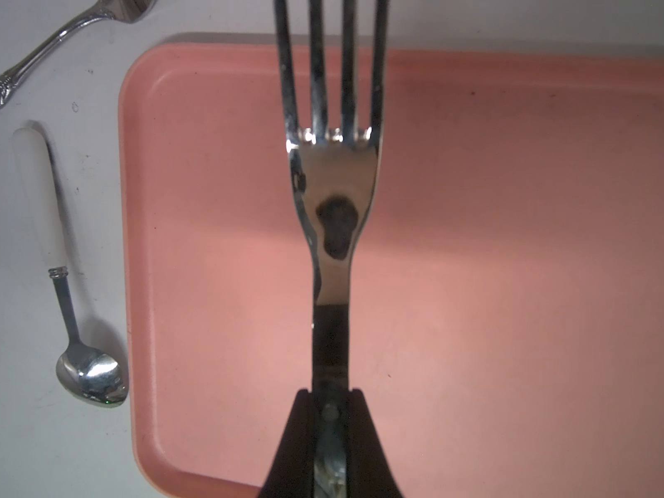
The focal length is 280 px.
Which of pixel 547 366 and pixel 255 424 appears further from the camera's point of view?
pixel 255 424

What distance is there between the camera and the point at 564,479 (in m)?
0.17

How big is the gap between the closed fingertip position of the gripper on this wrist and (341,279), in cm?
4.4

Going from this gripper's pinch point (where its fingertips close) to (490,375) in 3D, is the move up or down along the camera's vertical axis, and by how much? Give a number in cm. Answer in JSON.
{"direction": "down", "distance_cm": 2.0}

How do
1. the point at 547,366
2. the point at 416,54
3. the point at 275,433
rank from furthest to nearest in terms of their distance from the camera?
1. the point at 275,433
2. the point at 547,366
3. the point at 416,54

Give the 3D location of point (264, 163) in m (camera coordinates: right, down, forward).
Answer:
(-0.039, -0.046, 0.161)

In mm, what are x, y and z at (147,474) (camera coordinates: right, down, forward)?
(-128, 146, 193)

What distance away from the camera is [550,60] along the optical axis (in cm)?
13.6

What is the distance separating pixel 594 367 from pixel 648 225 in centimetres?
7.8

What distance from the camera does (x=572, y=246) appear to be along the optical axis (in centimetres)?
15.4

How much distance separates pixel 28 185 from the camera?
0.586 feet

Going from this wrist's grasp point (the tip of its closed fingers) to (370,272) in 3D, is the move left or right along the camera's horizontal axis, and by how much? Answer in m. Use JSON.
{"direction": "right", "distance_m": 0.023}

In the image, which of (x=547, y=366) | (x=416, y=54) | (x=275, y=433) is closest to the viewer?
(x=416, y=54)

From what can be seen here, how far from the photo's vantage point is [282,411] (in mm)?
185

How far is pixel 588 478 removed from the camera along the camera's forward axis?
0.570ft

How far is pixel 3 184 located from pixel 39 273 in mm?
59

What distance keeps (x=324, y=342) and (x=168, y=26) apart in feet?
0.61

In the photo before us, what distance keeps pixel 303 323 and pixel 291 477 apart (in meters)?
0.11

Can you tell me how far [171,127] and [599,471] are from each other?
1.054 feet

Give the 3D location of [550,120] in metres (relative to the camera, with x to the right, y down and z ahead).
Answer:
(0.112, -0.062, 0.145)

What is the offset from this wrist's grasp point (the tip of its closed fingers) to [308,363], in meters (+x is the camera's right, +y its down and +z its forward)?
(-0.014, 0.018, 0.082)

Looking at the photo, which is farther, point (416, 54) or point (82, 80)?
point (82, 80)

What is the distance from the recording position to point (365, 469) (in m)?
0.06

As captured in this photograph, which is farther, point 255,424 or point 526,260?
point 255,424

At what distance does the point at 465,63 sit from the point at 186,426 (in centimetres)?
26.9

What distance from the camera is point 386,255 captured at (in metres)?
0.16

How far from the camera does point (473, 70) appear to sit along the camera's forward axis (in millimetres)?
142
